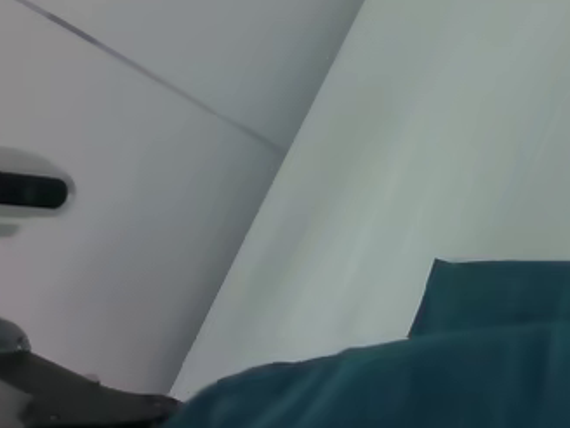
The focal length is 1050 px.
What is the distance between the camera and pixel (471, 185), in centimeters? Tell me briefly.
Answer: Pixel (471, 185) has a depth from the camera of 62.7 centimeters.
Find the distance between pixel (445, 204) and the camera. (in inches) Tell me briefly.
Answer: Pixel (445, 204) lies at roughly 25.5 inches from the camera.
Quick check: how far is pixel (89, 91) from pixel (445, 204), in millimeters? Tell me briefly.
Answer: distance from pixel (89, 91) to pixel (445, 204) is roughly 541 millimeters
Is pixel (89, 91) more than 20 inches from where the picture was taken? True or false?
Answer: true
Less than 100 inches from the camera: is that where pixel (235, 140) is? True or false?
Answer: true
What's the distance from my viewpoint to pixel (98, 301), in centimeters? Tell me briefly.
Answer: The distance from the camera to pixel (98, 301) is 112.0 centimeters.
